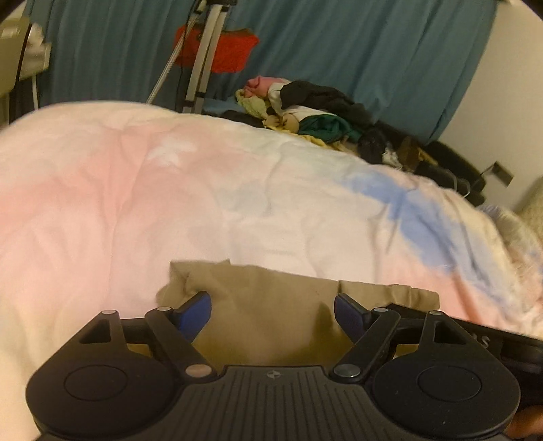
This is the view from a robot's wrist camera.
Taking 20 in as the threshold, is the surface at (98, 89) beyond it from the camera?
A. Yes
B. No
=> A
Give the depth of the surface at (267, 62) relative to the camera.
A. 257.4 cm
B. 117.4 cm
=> B
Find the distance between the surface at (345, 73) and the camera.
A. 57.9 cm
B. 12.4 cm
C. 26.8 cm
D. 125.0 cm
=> D
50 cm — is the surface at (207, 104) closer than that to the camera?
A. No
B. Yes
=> A
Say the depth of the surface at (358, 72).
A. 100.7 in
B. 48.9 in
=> B
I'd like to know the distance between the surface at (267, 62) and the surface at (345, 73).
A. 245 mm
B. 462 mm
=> B
